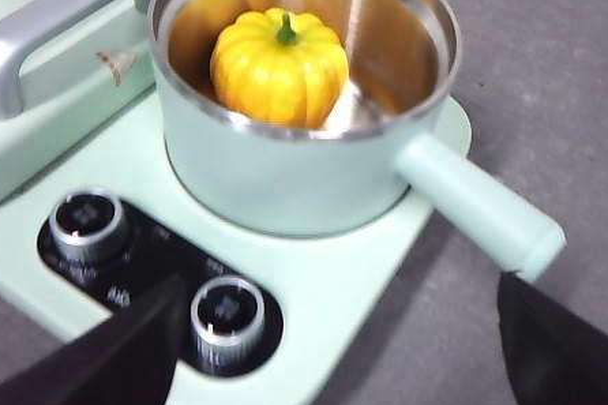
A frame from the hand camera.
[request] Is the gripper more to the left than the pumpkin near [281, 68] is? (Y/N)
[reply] N
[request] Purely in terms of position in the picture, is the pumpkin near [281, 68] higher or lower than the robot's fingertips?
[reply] higher
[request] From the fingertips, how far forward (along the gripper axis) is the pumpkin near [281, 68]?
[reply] 22.6 cm
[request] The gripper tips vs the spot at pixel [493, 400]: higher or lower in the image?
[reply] higher
